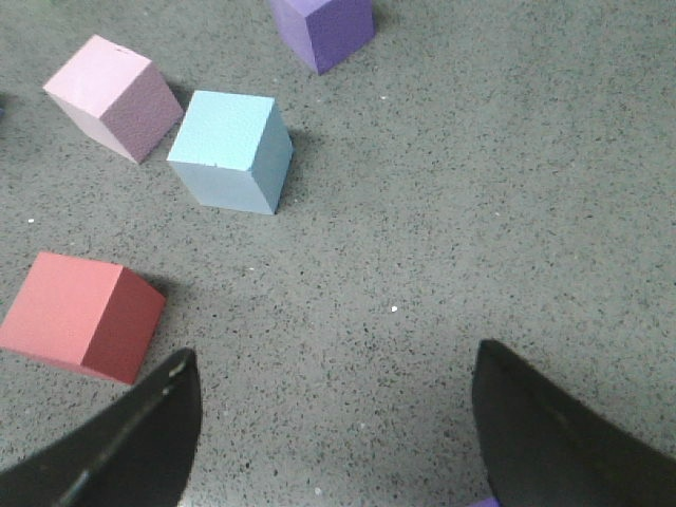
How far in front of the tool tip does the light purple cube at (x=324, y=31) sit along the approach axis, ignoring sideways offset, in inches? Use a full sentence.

The along-axis distance from the fingertips to the light purple cube at (x=324, y=31) works out to 13.3 inches.

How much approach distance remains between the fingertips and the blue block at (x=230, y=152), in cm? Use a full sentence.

The blue block at (x=230, y=152) lies ahead of the gripper tips, along the gripper axis, by 23.8 centimetres.

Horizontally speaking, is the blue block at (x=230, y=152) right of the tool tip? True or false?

False

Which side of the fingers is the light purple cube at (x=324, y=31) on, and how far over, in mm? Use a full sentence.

To be in line with the light purple cube at (x=324, y=31), the fingertips should slide 13 millimetres to the left.

